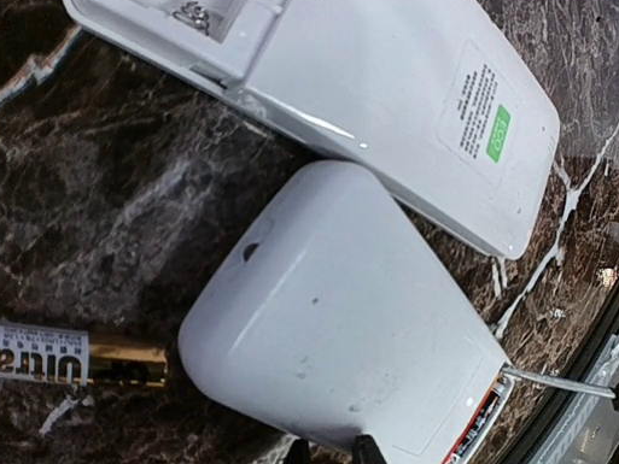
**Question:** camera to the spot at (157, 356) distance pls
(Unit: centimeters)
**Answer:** 7.2 cm

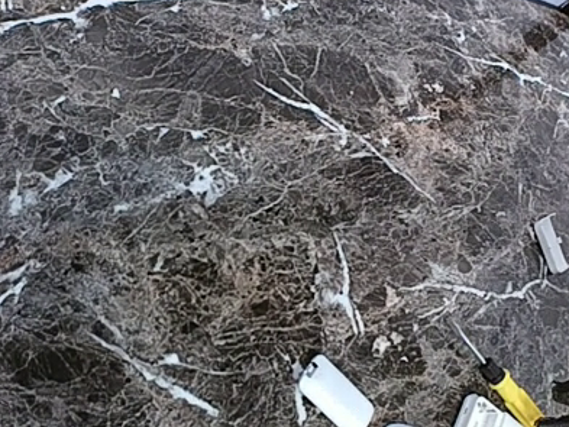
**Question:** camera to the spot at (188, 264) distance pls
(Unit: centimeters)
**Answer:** 28.8 cm

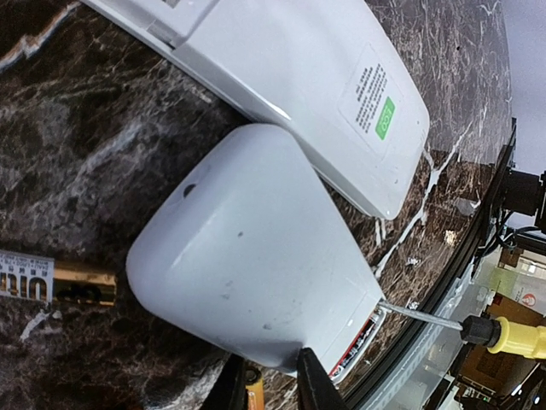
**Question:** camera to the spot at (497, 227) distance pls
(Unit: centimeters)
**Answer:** 33.2 cm

